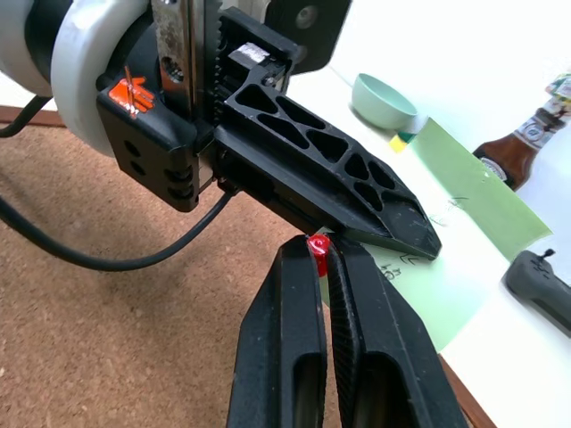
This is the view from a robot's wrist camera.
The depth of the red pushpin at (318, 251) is 0.090 meters.
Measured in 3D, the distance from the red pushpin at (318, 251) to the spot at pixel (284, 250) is 0.010 meters.
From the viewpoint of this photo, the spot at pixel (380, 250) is 0.108 meters away.
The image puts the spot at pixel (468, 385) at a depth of 0.272 meters.
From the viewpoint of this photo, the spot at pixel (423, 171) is 0.135 meters away.
